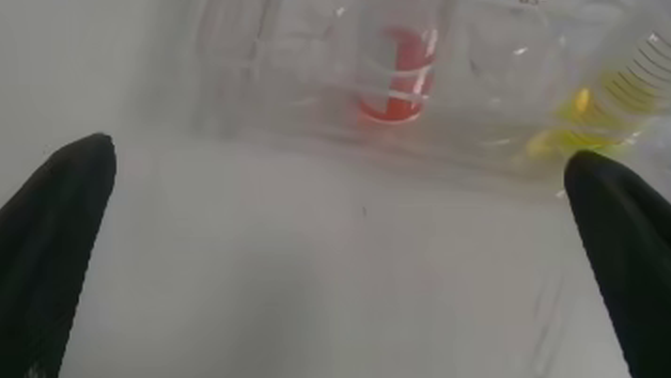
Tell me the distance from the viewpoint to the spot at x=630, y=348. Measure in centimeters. 10.1
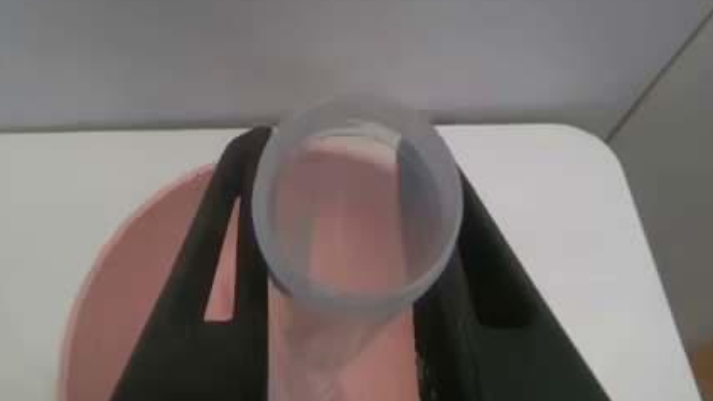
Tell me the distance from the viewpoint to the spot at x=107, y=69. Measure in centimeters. 25.2
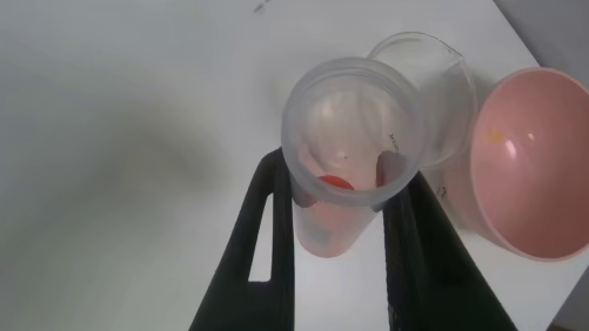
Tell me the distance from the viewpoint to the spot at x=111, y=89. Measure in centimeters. 27.0
